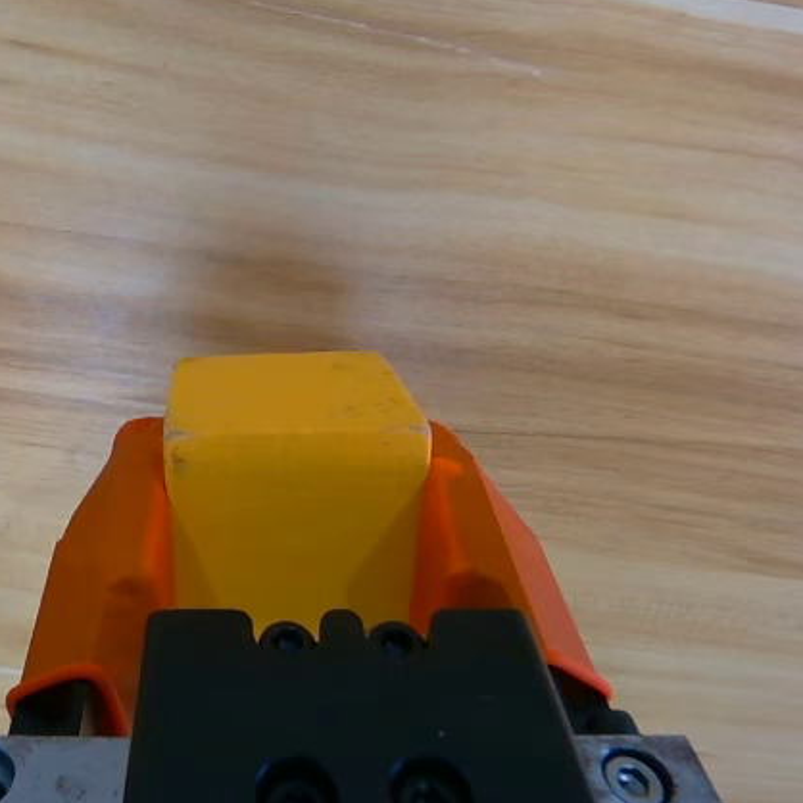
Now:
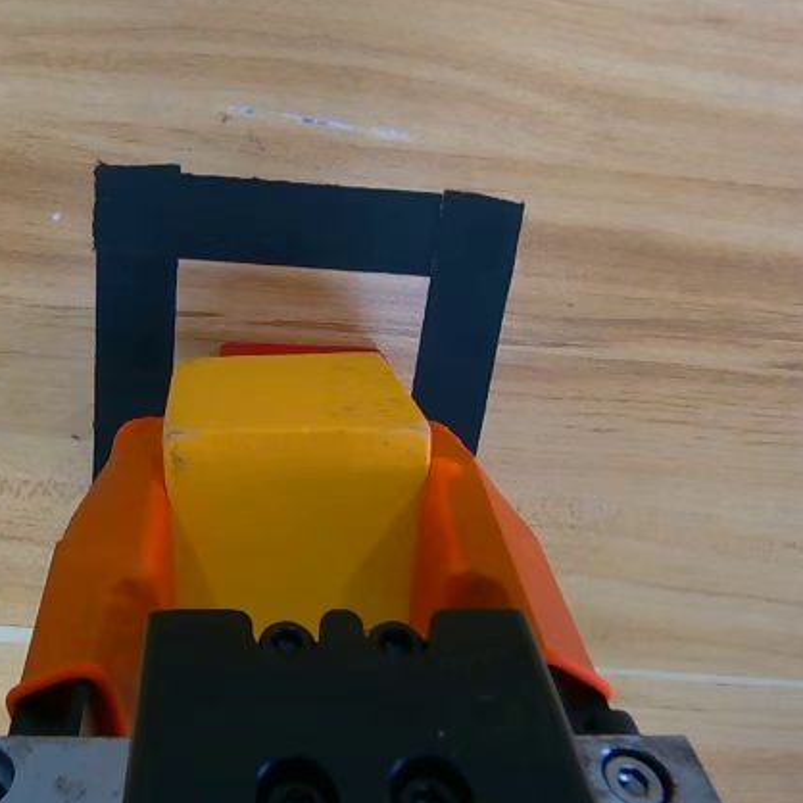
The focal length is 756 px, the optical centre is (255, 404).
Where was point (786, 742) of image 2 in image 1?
hidden
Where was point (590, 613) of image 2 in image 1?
[3, 619]
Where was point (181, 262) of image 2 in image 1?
out of view
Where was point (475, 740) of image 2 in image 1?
on the gripper
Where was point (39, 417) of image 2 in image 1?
out of view
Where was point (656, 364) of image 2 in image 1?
[13, 391]
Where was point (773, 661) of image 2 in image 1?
hidden
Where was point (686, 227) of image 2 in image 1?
[15, 267]
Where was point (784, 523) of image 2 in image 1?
hidden
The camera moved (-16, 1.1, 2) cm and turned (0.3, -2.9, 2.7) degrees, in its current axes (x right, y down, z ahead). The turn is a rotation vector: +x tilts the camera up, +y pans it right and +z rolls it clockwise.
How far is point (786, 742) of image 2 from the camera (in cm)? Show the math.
In image 1: hidden, so can't triangulate
Depth ≈ 23.2 cm
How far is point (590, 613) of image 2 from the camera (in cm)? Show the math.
In image 1: (3, 619)
Lens distortion: small
Corrected for the turn = (3, 619) rotated by (-0.3, 2.9, -2.7) degrees = (55, 631)
Disparity in x = 55 - 590 = -535 px
Pixels from centre = 55 - 255 = -200 px
Depth = (focal length * move right - pixels from centre * move ahead) / disparity = (756 * (-16) - (-200) * 2) / (-535) = (-12096 - (-400)) / (-535) = -11696 / (-535) = 21.9 cm
